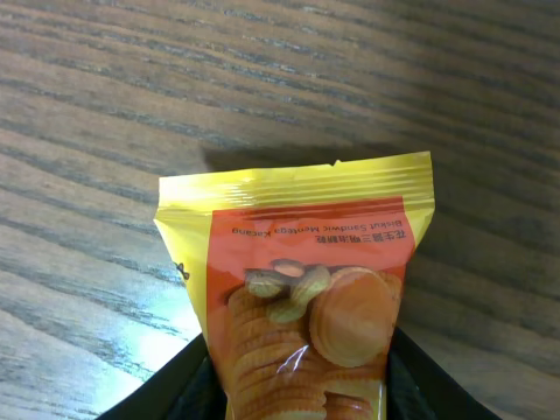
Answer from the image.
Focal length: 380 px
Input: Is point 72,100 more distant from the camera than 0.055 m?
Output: yes
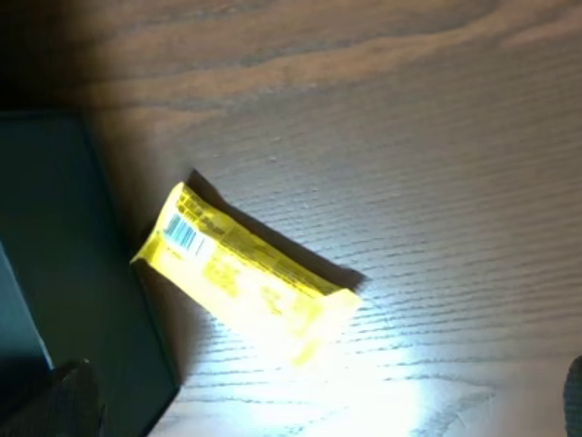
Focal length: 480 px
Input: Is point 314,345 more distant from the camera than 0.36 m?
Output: no
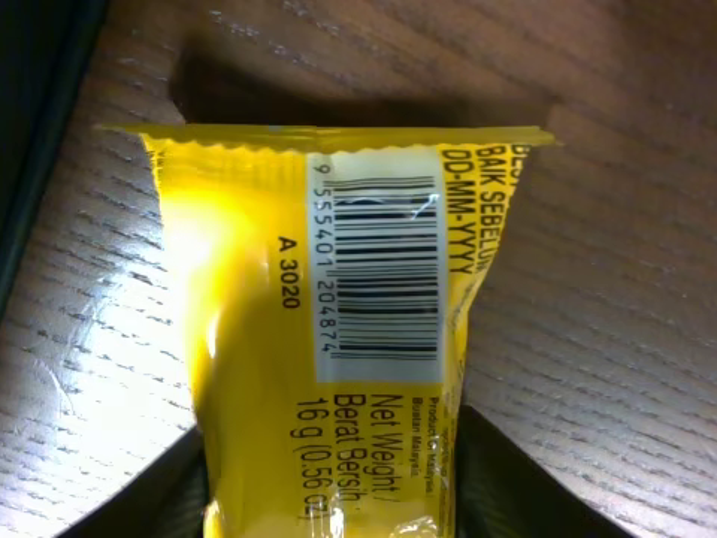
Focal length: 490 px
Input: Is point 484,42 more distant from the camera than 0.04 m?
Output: yes
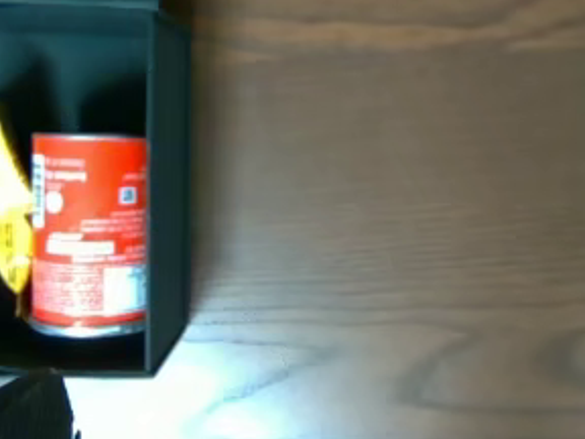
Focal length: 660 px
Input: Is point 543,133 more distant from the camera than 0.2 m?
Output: yes
